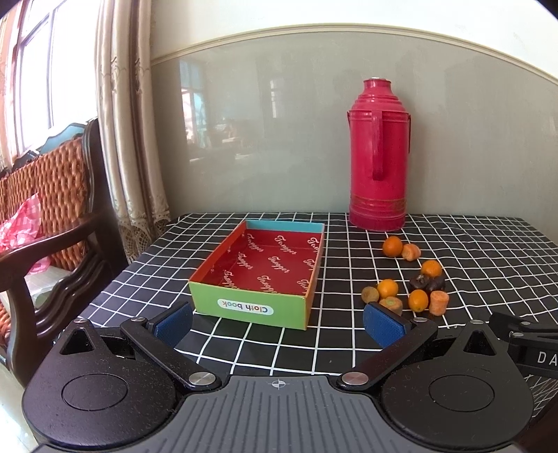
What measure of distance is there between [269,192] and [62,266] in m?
0.84

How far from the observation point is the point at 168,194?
0.81 metres

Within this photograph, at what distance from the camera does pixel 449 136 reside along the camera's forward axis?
574 mm

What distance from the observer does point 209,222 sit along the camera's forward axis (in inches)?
27.72

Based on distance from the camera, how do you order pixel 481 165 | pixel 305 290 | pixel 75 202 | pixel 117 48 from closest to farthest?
1. pixel 305 290
2. pixel 117 48
3. pixel 481 165
4. pixel 75 202

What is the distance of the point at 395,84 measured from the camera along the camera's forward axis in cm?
55.3

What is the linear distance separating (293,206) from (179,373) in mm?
707

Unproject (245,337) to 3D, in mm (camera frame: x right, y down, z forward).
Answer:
(-42, 124, 316)

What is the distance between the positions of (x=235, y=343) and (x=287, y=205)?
0.51 metres

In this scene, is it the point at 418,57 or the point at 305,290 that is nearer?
the point at 305,290

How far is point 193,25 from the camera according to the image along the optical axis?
22.31 inches

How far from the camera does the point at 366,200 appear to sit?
0.57 m

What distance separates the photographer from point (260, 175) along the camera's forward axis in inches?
28.83

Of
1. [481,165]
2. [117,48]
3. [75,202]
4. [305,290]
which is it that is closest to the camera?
[305,290]

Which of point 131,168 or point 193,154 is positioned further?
point 193,154

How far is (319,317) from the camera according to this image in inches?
13.60

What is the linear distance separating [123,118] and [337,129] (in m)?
0.60

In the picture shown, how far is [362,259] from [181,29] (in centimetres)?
84.6

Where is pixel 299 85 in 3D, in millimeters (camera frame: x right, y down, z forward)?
(57, -416, 609)

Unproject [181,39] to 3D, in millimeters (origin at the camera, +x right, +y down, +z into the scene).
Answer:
(-304, -629, 591)

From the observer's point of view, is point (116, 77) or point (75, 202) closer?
point (116, 77)

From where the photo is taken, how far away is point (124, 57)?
0.51m

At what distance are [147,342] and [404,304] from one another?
360 mm
